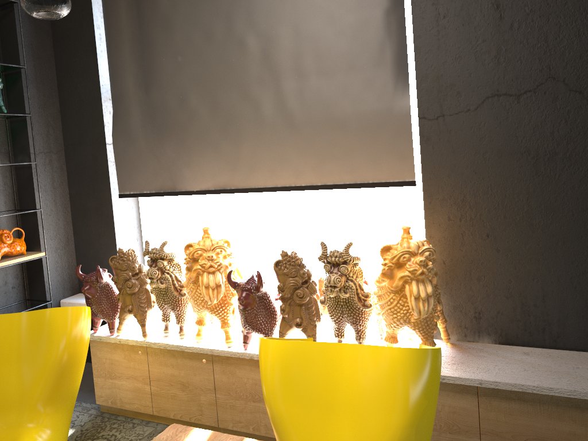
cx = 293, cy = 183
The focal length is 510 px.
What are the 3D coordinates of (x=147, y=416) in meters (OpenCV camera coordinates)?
(-0.88, 1.39, 3.04)

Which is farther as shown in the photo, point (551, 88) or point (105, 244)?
point (105, 244)

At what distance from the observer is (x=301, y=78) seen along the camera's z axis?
10.0 feet

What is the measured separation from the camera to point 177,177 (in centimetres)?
350

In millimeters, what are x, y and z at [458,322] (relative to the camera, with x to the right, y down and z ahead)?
(835, 704, 2577)

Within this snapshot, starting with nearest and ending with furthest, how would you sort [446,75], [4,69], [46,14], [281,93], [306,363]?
[306,363]
[446,75]
[281,93]
[4,69]
[46,14]

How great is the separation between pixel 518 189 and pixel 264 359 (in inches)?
56.9

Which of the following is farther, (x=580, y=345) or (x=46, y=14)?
(x=46, y=14)

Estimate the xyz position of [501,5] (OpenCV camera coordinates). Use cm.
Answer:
(97, -83, 236)

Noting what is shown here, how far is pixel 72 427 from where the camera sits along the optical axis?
3.03 metres

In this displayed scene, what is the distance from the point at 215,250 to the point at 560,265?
167cm

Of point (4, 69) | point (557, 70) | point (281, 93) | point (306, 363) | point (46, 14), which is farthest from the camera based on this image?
point (46, 14)

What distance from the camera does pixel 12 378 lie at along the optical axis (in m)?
2.38

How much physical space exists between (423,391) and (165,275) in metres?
1.66

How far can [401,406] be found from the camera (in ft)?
5.24

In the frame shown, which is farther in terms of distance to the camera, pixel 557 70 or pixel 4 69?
pixel 4 69

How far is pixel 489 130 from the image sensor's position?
2.43 m

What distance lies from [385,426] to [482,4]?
6.21 feet

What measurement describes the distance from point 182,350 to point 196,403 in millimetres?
319

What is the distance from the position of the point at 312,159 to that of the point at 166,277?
42.6 inches

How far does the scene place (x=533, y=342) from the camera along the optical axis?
2437 millimetres

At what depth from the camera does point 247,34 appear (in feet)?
10.4

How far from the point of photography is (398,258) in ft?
7.12
